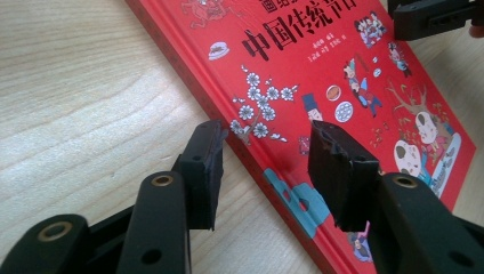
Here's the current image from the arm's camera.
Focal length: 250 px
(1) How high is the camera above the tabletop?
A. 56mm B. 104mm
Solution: B
